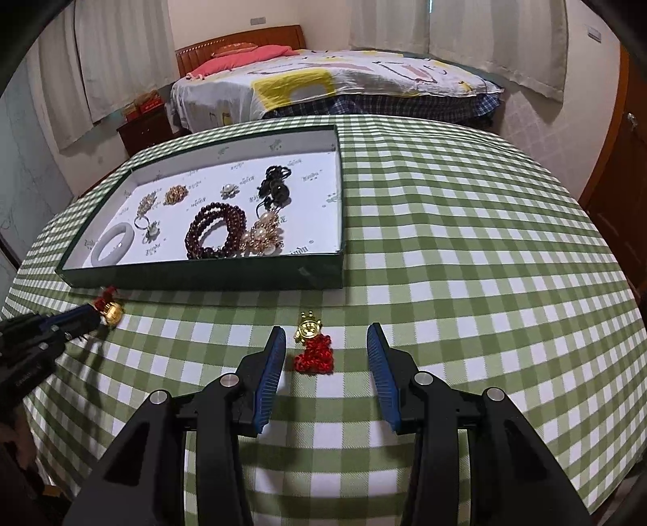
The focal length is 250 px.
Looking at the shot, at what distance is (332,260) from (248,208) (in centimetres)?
12.8

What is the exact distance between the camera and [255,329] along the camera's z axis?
0.485ft

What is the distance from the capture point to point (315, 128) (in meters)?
0.262

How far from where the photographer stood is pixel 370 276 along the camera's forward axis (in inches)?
6.62

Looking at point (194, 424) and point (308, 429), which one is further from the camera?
point (308, 429)

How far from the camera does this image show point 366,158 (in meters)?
0.274

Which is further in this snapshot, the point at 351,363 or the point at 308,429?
the point at 351,363

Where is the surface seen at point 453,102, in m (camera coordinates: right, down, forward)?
(0.554, -0.738, 0.793)

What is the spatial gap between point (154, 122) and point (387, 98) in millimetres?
1936

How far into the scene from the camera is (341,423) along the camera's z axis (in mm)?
111

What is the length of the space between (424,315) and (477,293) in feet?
0.154

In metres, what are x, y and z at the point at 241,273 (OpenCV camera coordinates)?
(-0.052, 0.002, 0.147)

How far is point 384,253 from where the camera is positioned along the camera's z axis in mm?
179

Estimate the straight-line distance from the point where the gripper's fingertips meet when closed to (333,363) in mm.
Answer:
15

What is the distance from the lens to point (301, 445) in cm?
10.4

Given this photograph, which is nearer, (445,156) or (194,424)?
(194,424)

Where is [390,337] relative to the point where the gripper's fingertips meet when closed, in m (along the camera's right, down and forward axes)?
(0.037, 0.002, 0.011)

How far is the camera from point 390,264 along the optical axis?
0.567 feet

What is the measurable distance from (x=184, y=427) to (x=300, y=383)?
0.241 ft

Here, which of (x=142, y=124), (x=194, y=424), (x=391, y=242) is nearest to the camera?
(x=194, y=424)

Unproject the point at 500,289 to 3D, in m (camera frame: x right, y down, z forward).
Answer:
(0.129, 0.013, 0.152)

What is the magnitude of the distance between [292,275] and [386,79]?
0.772 meters

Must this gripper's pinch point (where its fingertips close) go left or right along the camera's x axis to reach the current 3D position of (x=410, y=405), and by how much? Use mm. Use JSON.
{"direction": "right", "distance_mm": 26}

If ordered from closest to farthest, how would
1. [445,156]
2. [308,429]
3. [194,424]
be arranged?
[194,424] → [308,429] → [445,156]

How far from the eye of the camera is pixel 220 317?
154mm

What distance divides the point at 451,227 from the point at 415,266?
0.203 feet

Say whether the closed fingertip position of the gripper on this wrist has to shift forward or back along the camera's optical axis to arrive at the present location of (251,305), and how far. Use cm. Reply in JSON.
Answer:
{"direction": "forward", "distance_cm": 3.0}
